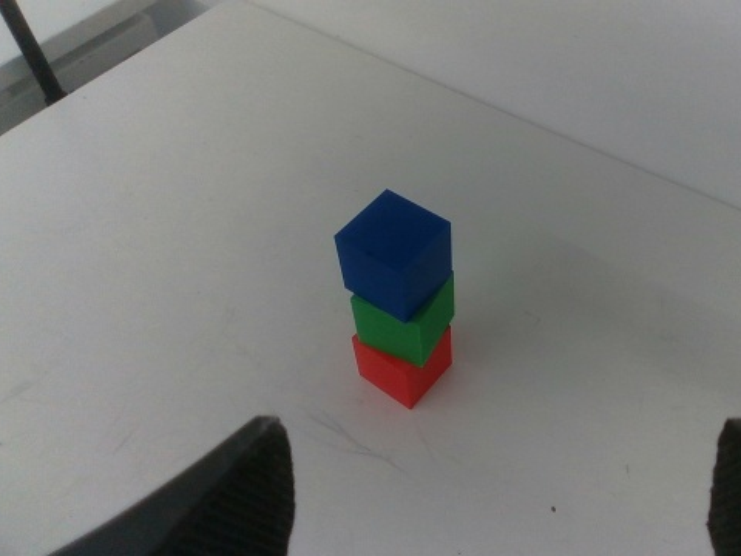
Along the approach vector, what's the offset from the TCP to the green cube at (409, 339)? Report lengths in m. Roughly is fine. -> ~0.30 meters
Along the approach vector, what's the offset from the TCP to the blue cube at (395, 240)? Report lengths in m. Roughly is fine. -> ~0.29 meters
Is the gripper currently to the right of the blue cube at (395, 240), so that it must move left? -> yes
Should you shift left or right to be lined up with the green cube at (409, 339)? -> left
